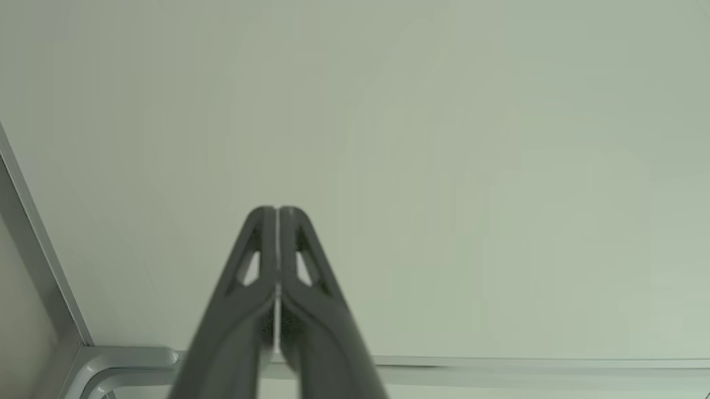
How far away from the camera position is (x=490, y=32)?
1.813ft

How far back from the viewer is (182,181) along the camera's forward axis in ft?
2.11

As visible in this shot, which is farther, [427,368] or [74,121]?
[427,368]

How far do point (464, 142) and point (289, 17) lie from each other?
0.26 metres

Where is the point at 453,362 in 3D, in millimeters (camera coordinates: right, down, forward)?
(162, 273, 867)

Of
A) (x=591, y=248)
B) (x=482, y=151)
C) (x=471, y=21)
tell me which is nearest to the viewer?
(x=471, y=21)

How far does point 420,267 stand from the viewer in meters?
0.75

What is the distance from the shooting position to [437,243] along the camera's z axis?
2.362 feet

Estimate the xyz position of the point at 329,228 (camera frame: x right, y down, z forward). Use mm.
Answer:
(-37, 41, 699)

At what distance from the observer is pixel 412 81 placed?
582mm

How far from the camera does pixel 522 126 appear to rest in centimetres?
61.6

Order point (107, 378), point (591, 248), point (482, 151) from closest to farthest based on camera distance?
point (482, 151) < point (591, 248) < point (107, 378)

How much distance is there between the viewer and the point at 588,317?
80.1 cm

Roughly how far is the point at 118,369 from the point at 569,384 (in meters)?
0.79

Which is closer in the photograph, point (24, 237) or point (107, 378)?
point (24, 237)

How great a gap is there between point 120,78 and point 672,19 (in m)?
0.60

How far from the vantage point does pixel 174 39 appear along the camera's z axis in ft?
1.76

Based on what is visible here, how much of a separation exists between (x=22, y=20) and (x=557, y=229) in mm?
721

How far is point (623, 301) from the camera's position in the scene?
2.558 feet

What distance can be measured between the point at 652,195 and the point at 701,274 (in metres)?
0.17

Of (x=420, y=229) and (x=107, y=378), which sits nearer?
(x=420, y=229)

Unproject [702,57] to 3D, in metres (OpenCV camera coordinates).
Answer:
(0.360, -0.150, 0.572)

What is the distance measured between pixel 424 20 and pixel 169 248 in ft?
1.55
